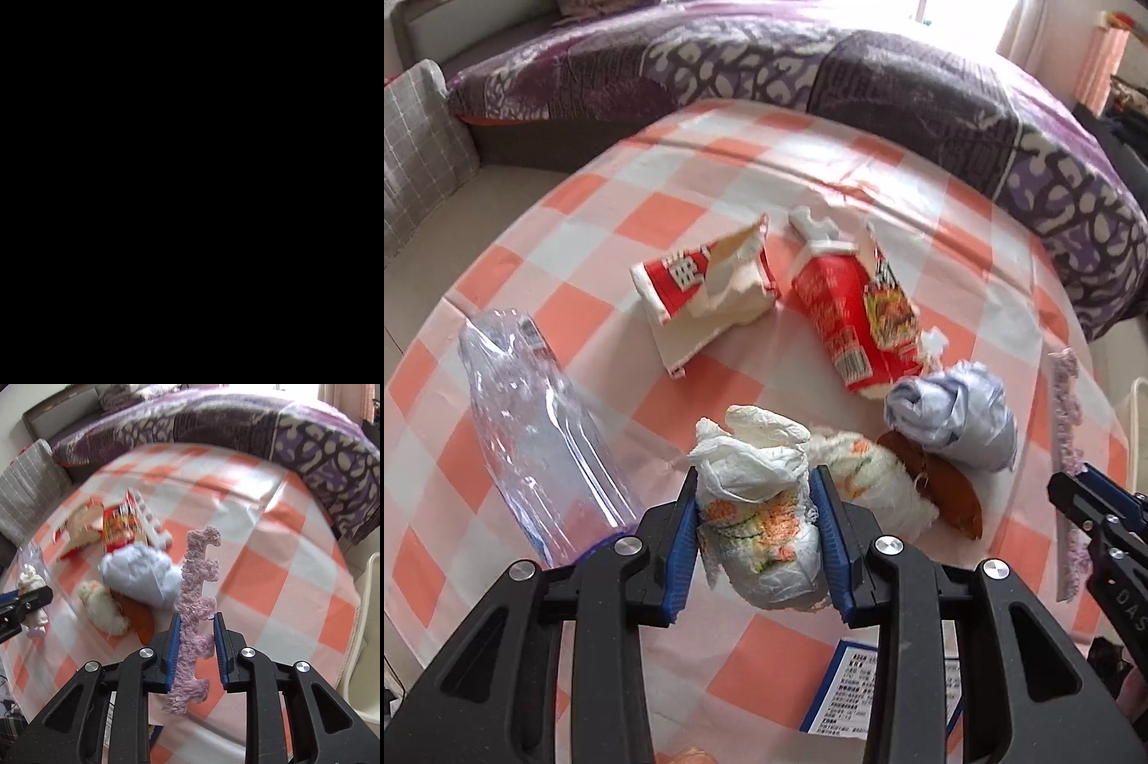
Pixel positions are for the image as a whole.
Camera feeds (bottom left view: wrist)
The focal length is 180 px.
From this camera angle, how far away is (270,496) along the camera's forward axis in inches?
8.80

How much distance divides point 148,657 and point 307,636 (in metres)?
0.145

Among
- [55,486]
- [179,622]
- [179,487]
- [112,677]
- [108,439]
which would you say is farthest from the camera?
[55,486]

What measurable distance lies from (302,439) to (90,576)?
45.0 centimetres

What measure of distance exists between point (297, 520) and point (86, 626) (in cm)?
30.4

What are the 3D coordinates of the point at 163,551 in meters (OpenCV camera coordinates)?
(-0.031, -0.026, 0.212)

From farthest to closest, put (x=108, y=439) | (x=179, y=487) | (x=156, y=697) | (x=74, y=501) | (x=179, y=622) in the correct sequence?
(x=108, y=439) → (x=74, y=501) → (x=179, y=487) → (x=156, y=697) → (x=179, y=622)

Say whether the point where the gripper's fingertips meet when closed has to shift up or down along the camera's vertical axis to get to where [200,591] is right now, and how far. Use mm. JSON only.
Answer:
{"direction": "up", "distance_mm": 25}

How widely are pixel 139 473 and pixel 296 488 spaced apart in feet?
0.954

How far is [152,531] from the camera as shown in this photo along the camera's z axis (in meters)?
0.217

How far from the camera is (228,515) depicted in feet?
0.693

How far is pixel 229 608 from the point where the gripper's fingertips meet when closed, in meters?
0.048

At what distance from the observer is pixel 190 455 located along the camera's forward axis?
1.039ft

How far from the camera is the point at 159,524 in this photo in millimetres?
227

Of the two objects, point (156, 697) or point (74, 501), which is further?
point (74, 501)

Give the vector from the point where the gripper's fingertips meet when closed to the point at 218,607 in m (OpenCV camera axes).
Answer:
(0.020, -0.005, 0.039)

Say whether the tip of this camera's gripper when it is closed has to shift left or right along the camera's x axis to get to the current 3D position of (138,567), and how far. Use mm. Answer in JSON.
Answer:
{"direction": "left", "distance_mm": 50}

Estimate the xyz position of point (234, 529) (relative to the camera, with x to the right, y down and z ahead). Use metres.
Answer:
(0.052, -0.051, 0.200)

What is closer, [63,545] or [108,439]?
[63,545]

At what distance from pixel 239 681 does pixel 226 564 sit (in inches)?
5.28

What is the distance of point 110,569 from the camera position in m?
0.143

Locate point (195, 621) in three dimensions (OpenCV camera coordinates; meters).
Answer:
(0.004, 0.032, 0.117)

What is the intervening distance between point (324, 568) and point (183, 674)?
0.601 ft

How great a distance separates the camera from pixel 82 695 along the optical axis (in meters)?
0.047

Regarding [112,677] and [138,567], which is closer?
[112,677]

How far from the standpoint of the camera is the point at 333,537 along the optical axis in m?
0.205

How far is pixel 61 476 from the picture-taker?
3.054 feet
